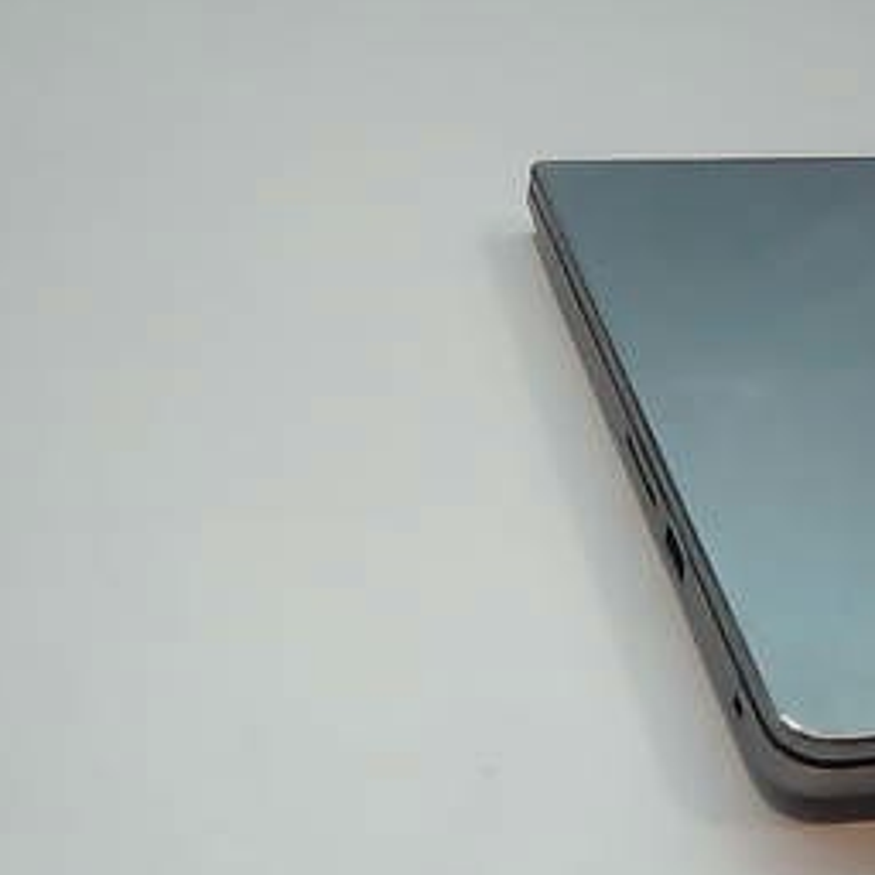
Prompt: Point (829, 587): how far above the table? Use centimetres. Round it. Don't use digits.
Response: Two centimetres

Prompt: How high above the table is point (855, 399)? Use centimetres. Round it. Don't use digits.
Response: Two centimetres

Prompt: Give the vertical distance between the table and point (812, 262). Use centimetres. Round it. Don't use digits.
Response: Two centimetres

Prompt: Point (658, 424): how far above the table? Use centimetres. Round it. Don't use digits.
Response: Two centimetres

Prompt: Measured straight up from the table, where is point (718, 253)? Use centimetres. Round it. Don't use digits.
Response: Two centimetres

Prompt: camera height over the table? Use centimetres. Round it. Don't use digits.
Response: Twenty-one centimetres

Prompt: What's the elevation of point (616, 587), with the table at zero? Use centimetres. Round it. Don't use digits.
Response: Zero centimetres

